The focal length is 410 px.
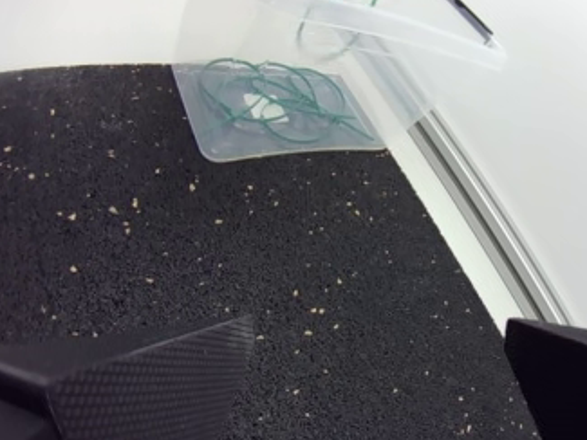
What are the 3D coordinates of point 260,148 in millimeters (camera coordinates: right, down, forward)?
(-31, -64, 372)

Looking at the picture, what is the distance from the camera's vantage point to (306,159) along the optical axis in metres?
0.398

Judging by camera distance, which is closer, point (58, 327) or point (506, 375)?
point (58, 327)

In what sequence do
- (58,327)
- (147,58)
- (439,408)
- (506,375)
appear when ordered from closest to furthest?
1. (58,327)
2. (439,408)
3. (506,375)
4. (147,58)

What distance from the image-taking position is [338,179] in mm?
402

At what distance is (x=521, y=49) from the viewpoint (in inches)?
16.81

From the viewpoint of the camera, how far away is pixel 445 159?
508 millimetres

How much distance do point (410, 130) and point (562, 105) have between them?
0.686ft

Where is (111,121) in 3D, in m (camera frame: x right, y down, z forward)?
(-0.158, -0.081, 0.320)

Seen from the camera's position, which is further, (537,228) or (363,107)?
(537,228)

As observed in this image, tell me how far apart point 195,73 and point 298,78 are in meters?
0.105

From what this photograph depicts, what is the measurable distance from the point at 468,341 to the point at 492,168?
251 millimetres

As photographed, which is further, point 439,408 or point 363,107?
point 363,107

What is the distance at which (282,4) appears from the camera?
198 millimetres

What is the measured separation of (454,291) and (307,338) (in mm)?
177

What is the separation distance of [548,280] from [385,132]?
10.82 inches

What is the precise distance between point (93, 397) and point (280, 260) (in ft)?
0.888

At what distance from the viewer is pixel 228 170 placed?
34.8 cm

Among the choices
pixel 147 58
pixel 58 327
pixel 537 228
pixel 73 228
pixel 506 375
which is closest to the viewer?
pixel 58 327

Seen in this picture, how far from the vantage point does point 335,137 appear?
40.9 centimetres

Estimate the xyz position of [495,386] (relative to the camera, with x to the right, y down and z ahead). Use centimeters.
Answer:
(18.6, 16.2, 33.3)

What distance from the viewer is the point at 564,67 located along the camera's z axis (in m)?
0.386

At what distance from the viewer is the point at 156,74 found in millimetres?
372
